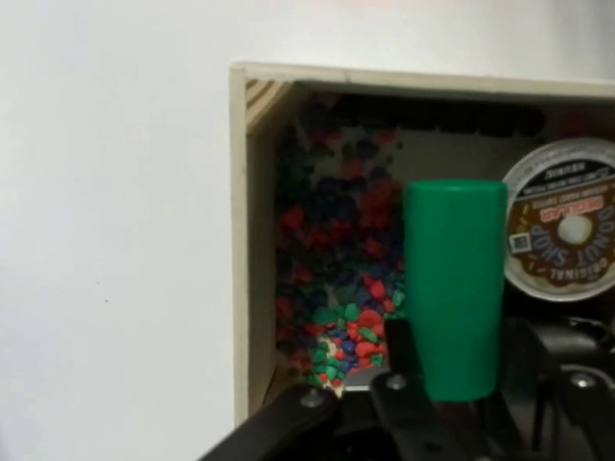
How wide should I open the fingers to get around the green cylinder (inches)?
1.1 in

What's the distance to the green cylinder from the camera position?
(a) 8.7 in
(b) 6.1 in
(b)

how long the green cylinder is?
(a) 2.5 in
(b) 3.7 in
(a)

